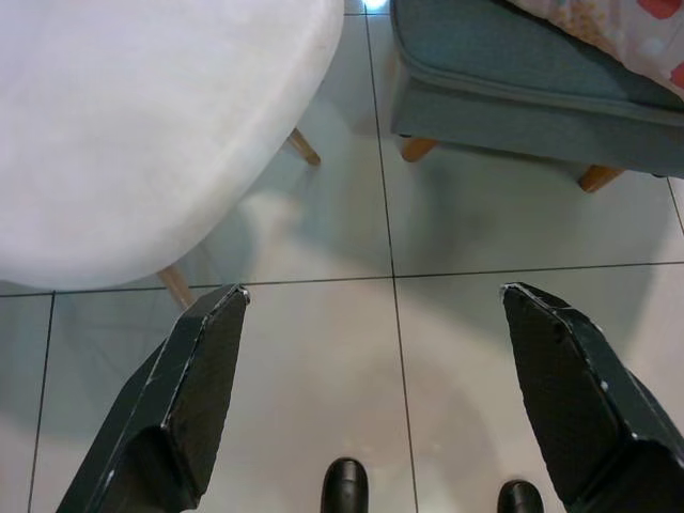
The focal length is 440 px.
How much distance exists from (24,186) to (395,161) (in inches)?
26.77

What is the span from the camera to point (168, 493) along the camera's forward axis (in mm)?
74

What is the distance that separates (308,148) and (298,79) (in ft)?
1.293

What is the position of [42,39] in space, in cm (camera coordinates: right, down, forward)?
(-30.1, -21.9, 43.7)

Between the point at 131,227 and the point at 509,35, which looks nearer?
the point at 131,227

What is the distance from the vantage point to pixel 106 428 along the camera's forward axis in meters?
0.067

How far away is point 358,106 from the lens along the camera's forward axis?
95.3 cm

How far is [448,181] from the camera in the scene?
92.0 centimetres

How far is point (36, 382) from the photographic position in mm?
794

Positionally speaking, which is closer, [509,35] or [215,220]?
[215,220]

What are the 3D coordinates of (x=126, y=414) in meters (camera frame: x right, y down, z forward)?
(-0.034, 0.024, 0.068)

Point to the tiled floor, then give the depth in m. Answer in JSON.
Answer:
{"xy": [428, 374], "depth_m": 0.798}

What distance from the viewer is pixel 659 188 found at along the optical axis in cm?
95.5

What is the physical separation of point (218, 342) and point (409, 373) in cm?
74.5

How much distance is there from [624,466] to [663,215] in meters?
1.086

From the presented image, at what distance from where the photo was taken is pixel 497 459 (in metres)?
0.758

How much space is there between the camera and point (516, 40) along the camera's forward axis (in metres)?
0.502
